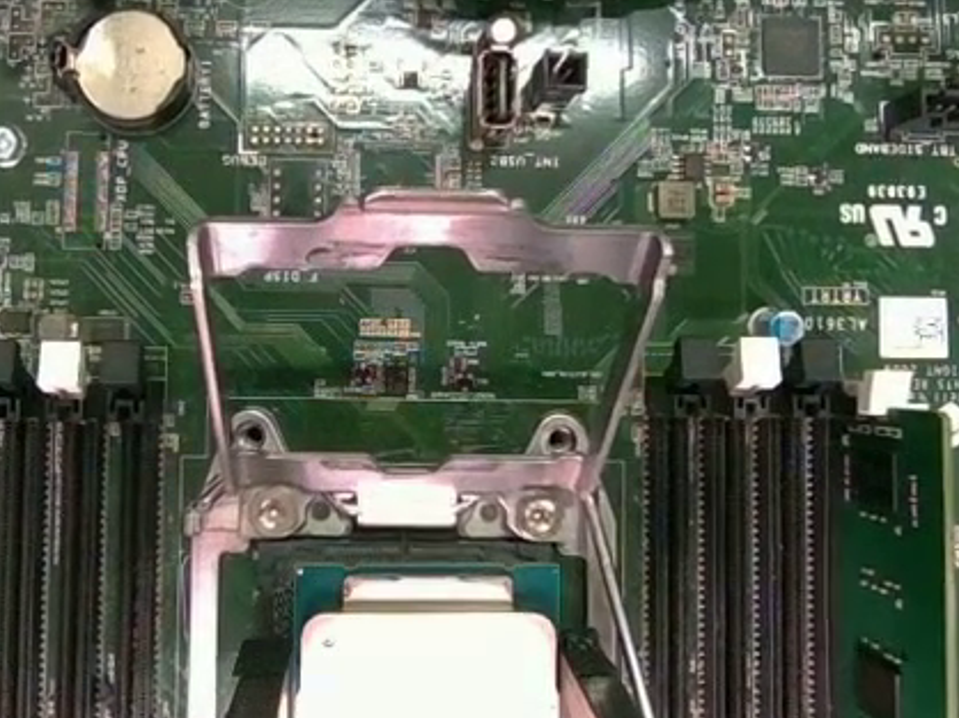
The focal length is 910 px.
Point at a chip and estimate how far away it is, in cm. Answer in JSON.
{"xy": [792, 42], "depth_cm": 17.1}
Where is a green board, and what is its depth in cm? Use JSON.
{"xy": [726, 122], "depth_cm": 17.0}
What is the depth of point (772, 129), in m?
0.170
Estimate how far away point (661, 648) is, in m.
0.161
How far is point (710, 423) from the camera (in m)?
0.162
